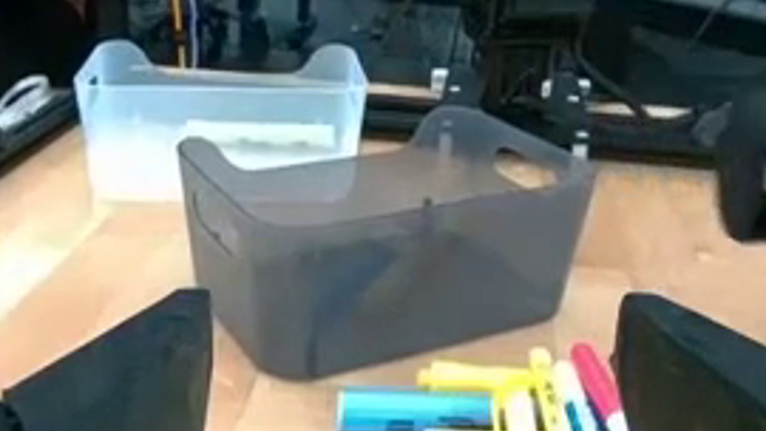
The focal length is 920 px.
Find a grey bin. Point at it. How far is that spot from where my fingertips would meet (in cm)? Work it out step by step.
Where the fingertips would meet: pixel (416, 330), depth ≈ 11.0 cm
Grey bin: pixel (384, 256), depth ≈ 41.8 cm
Forward = object depth - fingertip depth = 41.8 - 11.0 = 30.8 cm
Right of the fingertips ≈ 1.4 cm
Down from the fingertips ≈ 2.1 cm
Distance = √(forward² + right² + down²) = √(30.8² + 1.4² + 2.1²) = 30.9 cm
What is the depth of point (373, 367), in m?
0.44
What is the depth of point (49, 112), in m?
0.74
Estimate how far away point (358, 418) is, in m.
0.39
